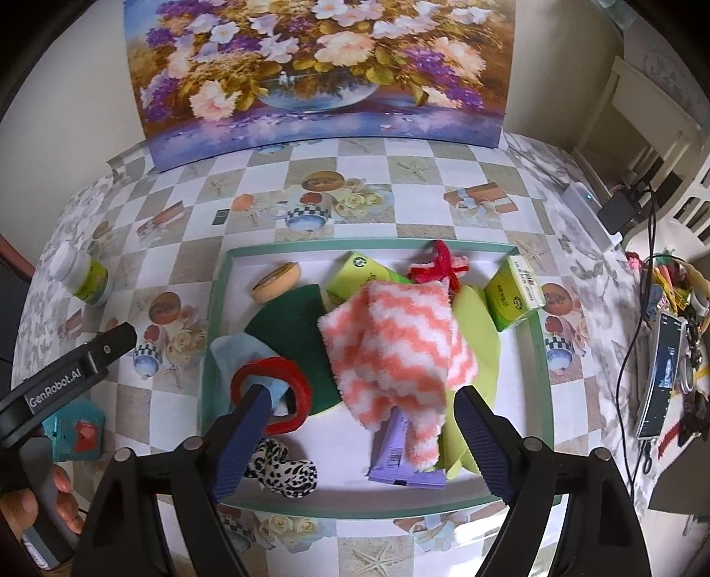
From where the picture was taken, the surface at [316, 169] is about 32 centimeters away.
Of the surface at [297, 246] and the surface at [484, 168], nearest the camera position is the surface at [297, 246].
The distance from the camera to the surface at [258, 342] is 19 centimeters.
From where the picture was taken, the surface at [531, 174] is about 33 centimeters away.
